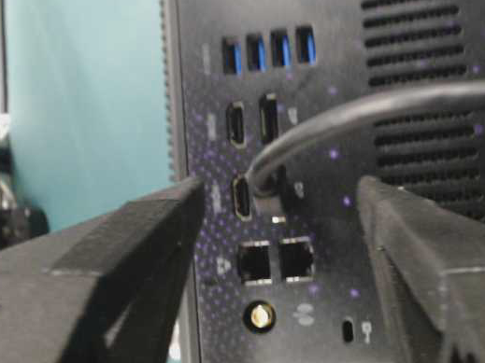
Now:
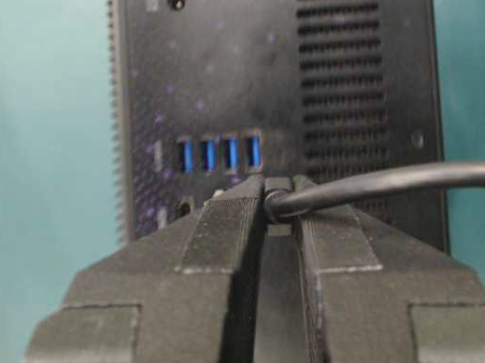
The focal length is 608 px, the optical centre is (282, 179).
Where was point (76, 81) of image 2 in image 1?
[157, 59]
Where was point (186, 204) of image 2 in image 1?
[239, 108]
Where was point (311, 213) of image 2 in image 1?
on the gripper
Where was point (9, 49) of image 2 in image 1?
[97, 34]
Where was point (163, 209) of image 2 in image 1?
[212, 114]
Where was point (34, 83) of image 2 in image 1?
[119, 64]
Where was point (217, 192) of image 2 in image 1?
[269, 92]
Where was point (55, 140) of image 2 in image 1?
[138, 118]
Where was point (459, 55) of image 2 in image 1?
out of view
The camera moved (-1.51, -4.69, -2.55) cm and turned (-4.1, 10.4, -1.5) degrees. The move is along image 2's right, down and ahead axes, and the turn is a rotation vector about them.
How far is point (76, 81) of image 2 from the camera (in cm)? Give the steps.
Match in image 1: (157, 59)
Lens distortion: small
Without the rotation = (157, 59) rotated by (4.1, -10.4, 1.5) degrees = (37, 0)
Disparity in y = 0 − 81 = -81 px
Pixels from centre = 0 − 179 = -179 px
Depth = (focal length × move down − pixels from centre × move ahead) / disparity = (608 × (-4.69) − (-179) × (-2.55)) / (-81) = (-2851.52 − 456.45) / (-81) = -3307.97 / (-81) = 40.8 cm
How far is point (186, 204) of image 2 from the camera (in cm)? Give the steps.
Match in image 1: (239, 108)
Lens distortion: small
Without the rotation = (239, 108) rotated by (4.1, -10.4, 1.5) degrees = (127, 58)
Disparity in y = 58 − 204 = -146 px
Pixels from centre = 58 − 179 = -121 px
Depth = (focal length × move down − pixels from centre × move ahead) / disparity = (608 × (-4.69) − (-121) × (-2.55)) / (-146) = (-2851.52 − 308.55) / (-146) = -3160.07 / (-146) = 21.6 cm
